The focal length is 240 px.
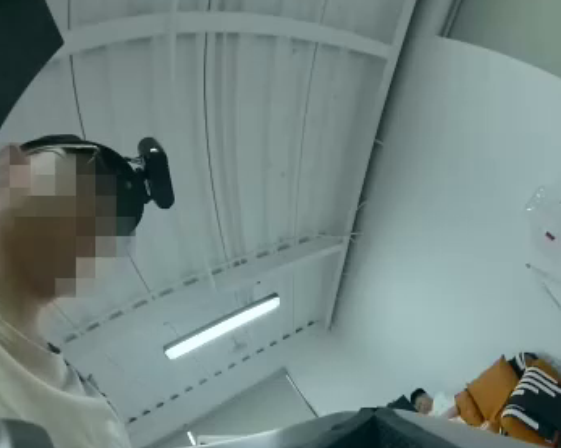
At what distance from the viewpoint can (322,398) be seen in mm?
2918

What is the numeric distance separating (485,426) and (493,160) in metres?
2.011

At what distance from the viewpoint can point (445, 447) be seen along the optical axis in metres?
0.041

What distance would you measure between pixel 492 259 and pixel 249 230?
2061mm

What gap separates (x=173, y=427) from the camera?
2804mm

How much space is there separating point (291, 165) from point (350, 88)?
807mm

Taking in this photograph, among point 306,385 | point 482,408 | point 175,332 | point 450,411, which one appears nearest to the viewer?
point 482,408

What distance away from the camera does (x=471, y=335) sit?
1482 mm

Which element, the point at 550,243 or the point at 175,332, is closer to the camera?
the point at 550,243

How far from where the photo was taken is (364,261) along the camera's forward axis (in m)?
2.734

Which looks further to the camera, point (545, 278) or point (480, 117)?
point (480, 117)

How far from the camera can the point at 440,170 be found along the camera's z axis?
5.358 feet

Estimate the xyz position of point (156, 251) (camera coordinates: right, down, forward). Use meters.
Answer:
(-0.999, 0.179, 2.019)

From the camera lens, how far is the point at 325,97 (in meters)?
1.954

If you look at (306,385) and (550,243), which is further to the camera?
(306,385)

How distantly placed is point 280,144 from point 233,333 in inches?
91.23

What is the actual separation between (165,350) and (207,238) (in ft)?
3.341

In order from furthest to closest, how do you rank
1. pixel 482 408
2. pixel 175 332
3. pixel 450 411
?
pixel 175 332 > pixel 450 411 > pixel 482 408

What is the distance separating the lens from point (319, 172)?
2355 mm

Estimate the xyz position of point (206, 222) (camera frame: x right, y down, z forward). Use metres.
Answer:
(-0.603, -0.023, 2.115)

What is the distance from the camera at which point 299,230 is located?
265.0 cm

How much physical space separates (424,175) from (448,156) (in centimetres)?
27.7

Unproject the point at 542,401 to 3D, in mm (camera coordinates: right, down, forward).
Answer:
(1426, 964, 581)
